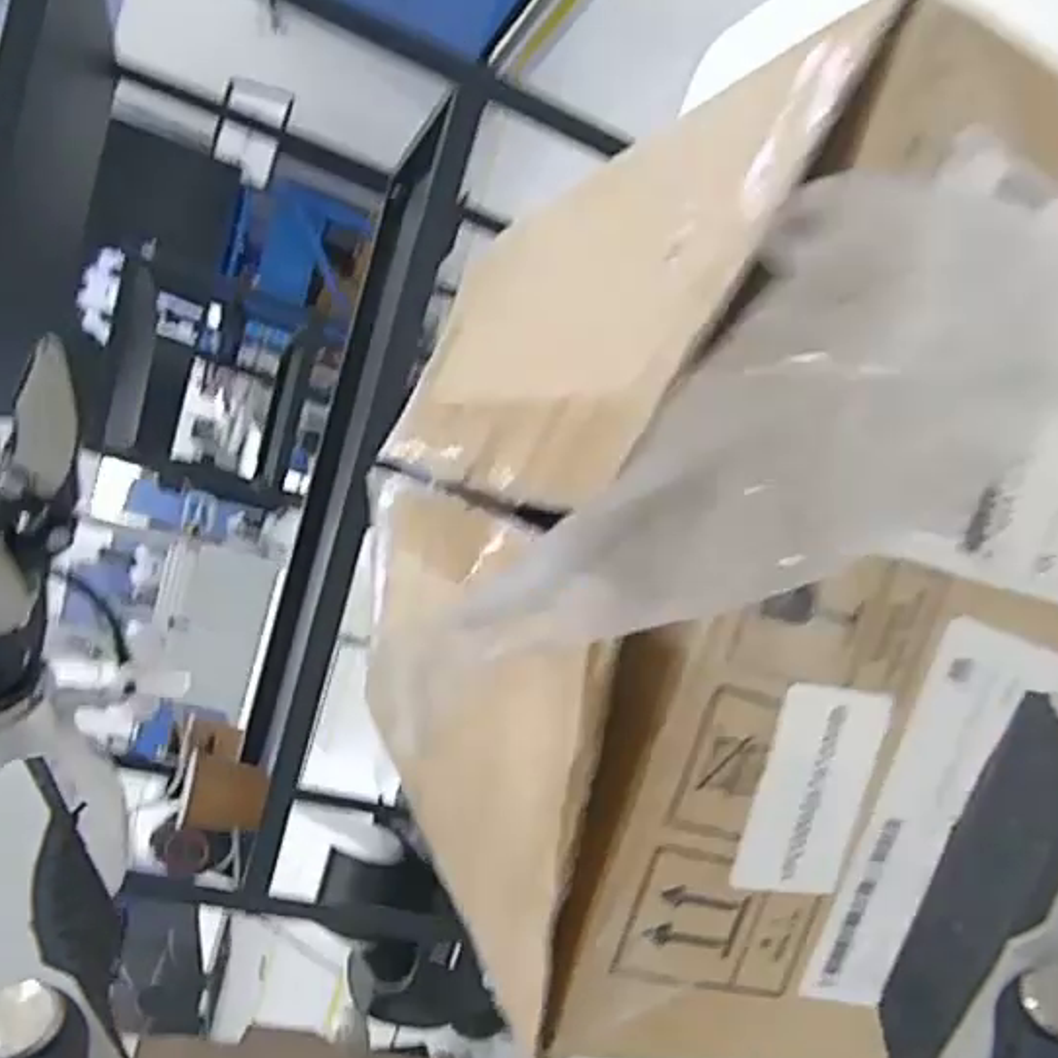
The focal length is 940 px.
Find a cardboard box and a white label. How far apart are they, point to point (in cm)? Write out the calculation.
Cardboard box: pixel (688, 834), depth ≈ 20.9 cm
White label: pixel (827, 741), depth ≈ 21.3 cm
Difference across the image ≈ 3.8 cm
Depth difference = 21.3 − 20.9 = 0.4 cm
Distance = √(difference across the image² + depth difference²) = √(3.8² + 0.4²) = 3.8 cm
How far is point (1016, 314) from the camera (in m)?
0.197
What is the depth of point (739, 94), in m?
0.225
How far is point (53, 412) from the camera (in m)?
0.342
